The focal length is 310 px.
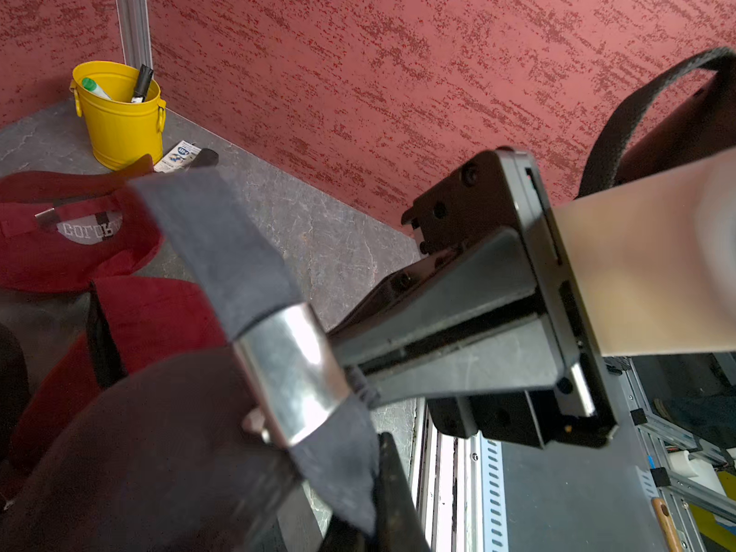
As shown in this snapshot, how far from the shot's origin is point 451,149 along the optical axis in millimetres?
614

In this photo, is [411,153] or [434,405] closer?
[434,405]

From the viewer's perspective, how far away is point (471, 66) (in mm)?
514

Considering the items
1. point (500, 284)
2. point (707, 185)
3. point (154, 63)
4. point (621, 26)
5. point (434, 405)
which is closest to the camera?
point (707, 185)

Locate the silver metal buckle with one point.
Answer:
[289,378]

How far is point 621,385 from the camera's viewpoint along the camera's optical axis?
0.736 m

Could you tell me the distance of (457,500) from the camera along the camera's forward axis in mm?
429

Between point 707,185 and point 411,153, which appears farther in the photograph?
point 411,153

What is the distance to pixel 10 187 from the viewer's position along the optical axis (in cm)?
38.2

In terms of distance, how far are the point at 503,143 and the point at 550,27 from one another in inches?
6.69

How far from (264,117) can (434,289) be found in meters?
0.694

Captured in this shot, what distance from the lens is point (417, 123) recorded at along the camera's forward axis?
59.5 centimetres

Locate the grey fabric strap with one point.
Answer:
(216, 249)

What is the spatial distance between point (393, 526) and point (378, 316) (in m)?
0.043

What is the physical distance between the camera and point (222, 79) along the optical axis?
2.039 ft

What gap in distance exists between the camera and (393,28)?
50.4 cm

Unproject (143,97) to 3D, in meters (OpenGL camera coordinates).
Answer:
(-0.336, 0.251, -0.470)

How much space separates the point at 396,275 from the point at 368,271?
46.8cm

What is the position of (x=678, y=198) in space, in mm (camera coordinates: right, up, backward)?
(73, 17, -71)
